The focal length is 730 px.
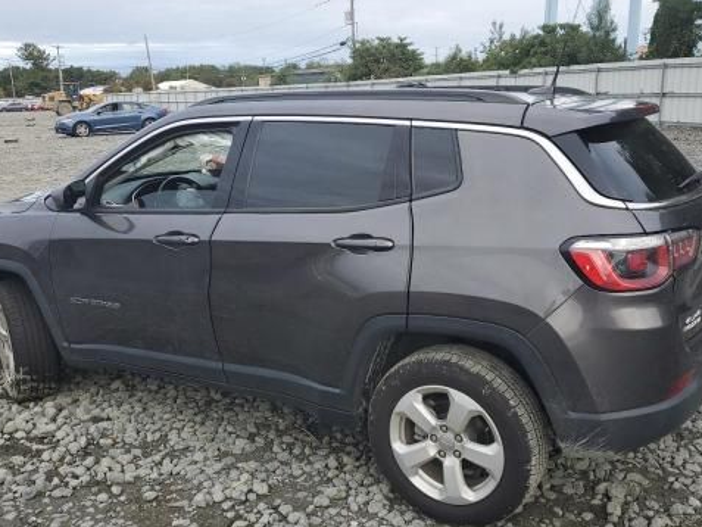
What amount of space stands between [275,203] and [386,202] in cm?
58

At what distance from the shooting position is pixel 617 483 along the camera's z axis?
10.8 feet

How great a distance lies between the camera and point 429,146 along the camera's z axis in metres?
3.04

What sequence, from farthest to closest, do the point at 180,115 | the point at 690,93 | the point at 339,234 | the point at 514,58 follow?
the point at 514,58, the point at 690,93, the point at 180,115, the point at 339,234

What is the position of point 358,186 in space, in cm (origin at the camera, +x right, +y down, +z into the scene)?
(3, -33, 316)

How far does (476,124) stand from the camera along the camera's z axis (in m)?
2.96

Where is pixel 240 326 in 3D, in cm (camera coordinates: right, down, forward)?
(-52, 29, 345)

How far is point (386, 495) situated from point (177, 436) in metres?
1.28

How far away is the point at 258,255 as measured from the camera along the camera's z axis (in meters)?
3.31

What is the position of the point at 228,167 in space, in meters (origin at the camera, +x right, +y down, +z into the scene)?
(-0.59, -0.46, 3.58)

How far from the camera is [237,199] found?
3.48m

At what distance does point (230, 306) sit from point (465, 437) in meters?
1.26

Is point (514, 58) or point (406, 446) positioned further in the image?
point (514, 58)

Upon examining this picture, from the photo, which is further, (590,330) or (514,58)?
(514,58)

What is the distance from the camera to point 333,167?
10.7 ft

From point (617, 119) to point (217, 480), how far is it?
8.01 ft

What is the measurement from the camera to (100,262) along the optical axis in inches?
152

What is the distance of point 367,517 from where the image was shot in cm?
315

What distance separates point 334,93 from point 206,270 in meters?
1.03

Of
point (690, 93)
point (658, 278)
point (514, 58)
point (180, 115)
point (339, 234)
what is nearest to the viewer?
point (658, 278)

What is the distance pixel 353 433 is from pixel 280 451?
1.27 ft

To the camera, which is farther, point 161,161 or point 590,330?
point 161,161

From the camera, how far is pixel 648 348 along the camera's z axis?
263 centimetres
